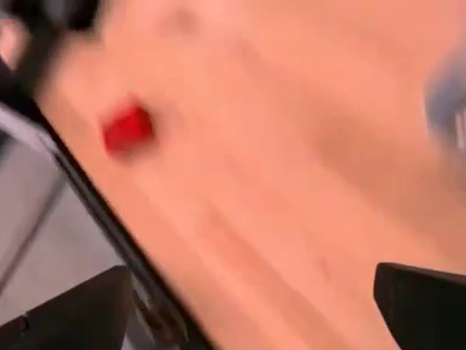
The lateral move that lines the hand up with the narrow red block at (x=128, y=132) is 11.3 cm to the left.
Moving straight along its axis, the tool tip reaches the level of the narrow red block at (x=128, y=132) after 33.5 cm.
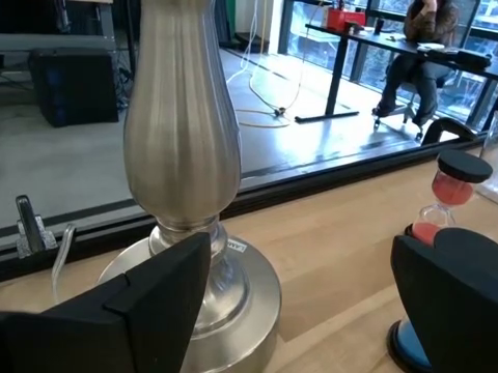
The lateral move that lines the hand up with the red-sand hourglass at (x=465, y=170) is 15.8 cm to the right.
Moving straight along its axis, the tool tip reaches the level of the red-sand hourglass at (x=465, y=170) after 18.0 cm.
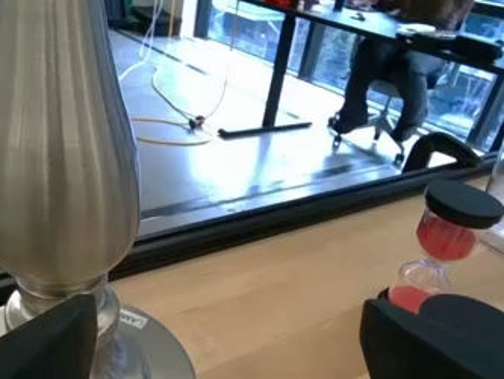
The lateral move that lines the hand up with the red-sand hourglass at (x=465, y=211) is 15.7 cm to the right.
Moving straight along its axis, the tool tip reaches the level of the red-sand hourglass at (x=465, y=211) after 17.9 cm.
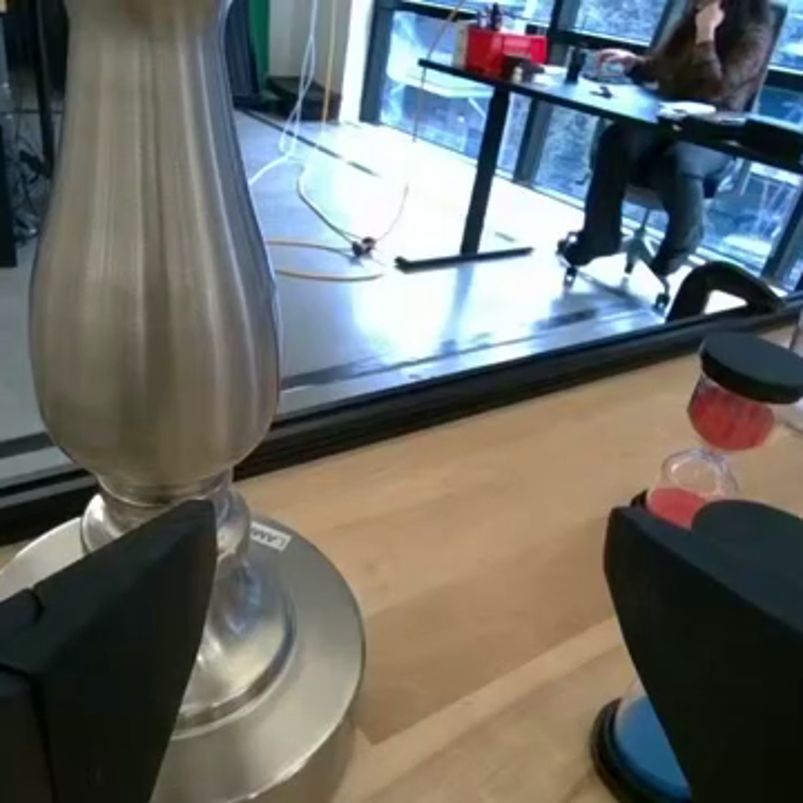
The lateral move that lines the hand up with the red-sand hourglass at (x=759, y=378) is 15.7 cm to the right.
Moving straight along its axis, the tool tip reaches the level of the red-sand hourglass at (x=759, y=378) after 17.9 cm.
